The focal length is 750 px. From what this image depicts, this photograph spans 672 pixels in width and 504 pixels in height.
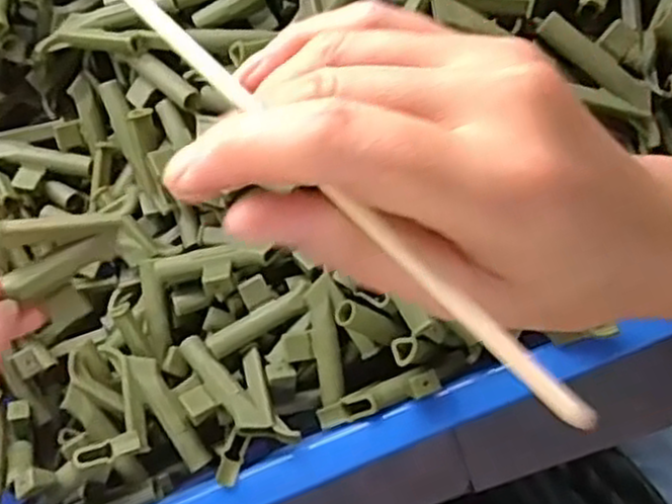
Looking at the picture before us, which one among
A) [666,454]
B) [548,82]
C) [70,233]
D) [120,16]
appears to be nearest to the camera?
[548,82]

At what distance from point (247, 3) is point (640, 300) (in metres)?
0.222

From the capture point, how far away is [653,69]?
31.1 centimetres

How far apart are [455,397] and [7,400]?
199 mm

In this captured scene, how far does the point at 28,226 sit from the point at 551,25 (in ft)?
0.692

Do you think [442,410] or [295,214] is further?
[442,410]

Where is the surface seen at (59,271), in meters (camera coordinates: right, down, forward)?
(-0.090, 0.006, 0.245)

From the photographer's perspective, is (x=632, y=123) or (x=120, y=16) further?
(x=120, y=16)

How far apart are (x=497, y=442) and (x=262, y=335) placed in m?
0.142

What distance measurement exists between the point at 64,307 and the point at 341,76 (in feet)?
0.422

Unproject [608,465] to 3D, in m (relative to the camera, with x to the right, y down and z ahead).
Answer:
(0.175, 0.136, 0.493)

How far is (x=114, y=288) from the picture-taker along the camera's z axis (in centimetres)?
35.8

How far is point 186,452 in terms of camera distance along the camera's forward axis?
12.63 inches

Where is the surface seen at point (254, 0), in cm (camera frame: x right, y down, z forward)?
(-3.8, -11.7, 34.3)

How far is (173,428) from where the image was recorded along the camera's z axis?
0.321m

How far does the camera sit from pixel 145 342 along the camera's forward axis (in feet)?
1.101

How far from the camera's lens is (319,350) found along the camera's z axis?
1.057 feet

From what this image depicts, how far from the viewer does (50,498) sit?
0.324 m

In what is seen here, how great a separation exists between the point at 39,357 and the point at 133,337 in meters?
0.046

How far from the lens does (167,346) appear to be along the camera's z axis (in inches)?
13.37

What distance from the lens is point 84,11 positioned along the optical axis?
347 millimetres

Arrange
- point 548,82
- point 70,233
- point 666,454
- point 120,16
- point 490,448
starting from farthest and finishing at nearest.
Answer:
point 666,454, point 490,448, point 120,16, point 70,233, point 548,82

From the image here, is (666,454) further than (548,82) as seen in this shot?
Yes
